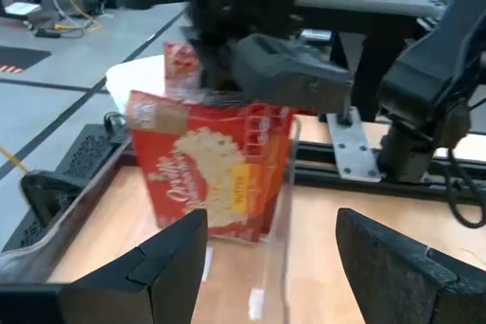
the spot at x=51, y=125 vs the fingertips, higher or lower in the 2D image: higher
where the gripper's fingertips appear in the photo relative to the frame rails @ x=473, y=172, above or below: below
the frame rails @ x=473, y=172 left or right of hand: right
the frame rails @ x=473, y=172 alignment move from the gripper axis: right 28.4 cm, down 7.9 cm
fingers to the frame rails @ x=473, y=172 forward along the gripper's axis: 27.5 cm
